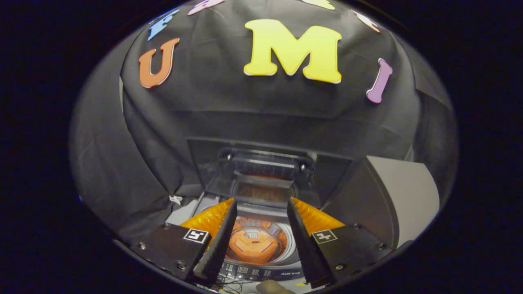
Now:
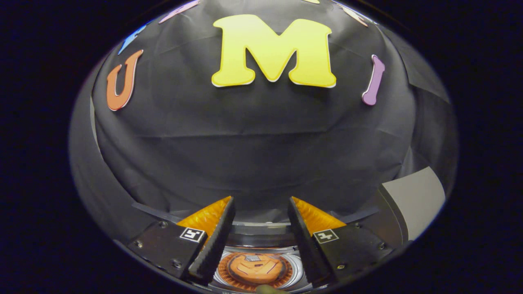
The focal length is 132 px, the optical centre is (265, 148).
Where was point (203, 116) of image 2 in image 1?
[233, 97]
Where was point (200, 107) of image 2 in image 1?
[231, 89]
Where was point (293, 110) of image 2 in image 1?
[304, 98]
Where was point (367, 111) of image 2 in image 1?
[372, 108]
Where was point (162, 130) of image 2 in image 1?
[194, 105]
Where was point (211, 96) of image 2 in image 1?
[241, 81]
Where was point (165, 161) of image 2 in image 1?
[192, 132]
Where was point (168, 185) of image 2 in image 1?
[188, 155]
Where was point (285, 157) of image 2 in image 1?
[295, 137]
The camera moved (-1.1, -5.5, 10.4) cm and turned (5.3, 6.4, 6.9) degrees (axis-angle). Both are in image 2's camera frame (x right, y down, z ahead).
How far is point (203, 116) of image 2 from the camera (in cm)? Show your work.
Same point in image 1: (233, 97)
Lens distortion: too large to triangulate
Depth: about 35.9 cm
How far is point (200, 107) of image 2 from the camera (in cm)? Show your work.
Same point in image 1: (231, 89)
Lens distortion: too large to triangulate
Depth: about 34.0 cm
